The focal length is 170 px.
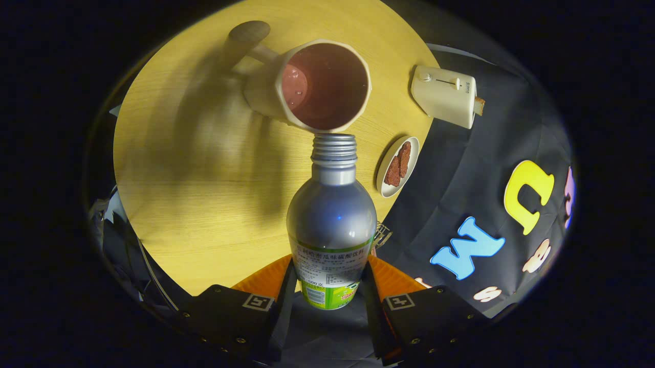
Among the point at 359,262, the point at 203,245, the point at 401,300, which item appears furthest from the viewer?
the point at 203,245

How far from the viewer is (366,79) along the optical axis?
0.410ft

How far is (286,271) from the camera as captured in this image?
0.368 feet

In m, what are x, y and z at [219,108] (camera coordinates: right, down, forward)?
(-0.132, -0.111, 0.141)

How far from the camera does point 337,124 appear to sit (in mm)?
142

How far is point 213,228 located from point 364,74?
0.988ft

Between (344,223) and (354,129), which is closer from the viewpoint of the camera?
(344,223)

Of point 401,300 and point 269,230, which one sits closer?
point 401,300

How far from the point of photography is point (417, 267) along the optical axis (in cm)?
67.7

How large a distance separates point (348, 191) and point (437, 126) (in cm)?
73.5

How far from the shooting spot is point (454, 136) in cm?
53.4

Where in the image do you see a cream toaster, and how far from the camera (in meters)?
[444,95], 0.247 meters

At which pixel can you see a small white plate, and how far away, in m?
(397,166), 0.432 m

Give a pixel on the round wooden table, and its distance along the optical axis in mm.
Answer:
[204,169], 166 mm

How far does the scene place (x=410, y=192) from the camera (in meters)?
0.696

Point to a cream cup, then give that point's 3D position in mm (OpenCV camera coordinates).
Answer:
(312, 84), at (-25, -155, 171)

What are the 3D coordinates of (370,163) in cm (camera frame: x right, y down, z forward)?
(8.8, -7.3, 37.3)

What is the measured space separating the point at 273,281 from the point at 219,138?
0.186 metres

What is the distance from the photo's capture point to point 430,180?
0.633 m

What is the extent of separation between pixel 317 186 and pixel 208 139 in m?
0.166

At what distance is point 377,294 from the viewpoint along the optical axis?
8.1cm

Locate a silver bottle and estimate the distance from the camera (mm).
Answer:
(331, 214), 88 mm
